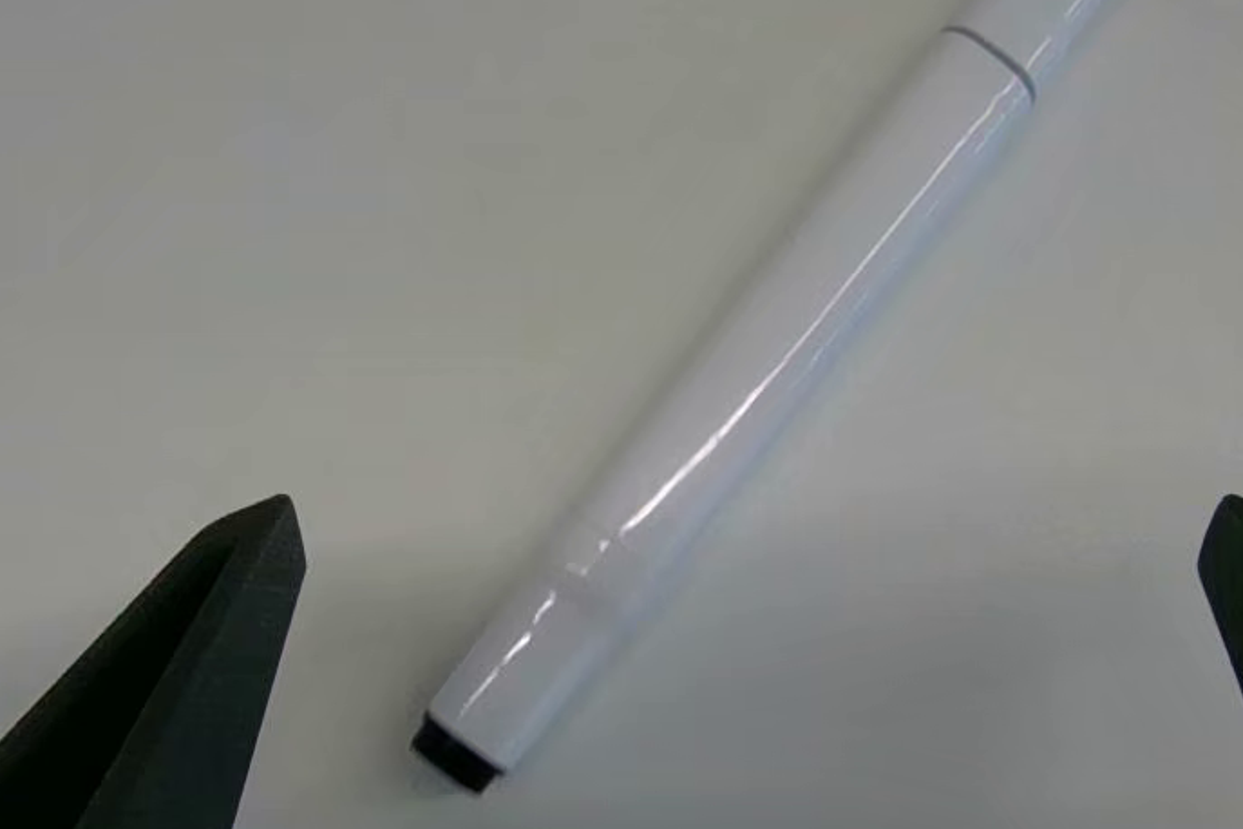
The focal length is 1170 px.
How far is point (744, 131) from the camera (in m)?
0.161
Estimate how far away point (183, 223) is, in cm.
16.2
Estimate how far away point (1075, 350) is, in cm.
16.0
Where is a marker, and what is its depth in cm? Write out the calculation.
Position in the image: (921, 154)
Endpoints: (737, 302), (826, 370)
Size in pixels = √((826 - 737)² + (370 - 302)²) = 112 px
Physical size ≈ 1.5 cm
Distance = focal length × physical size / size in pixels = 1170 × 1.5 / 112 = 15.7 cm
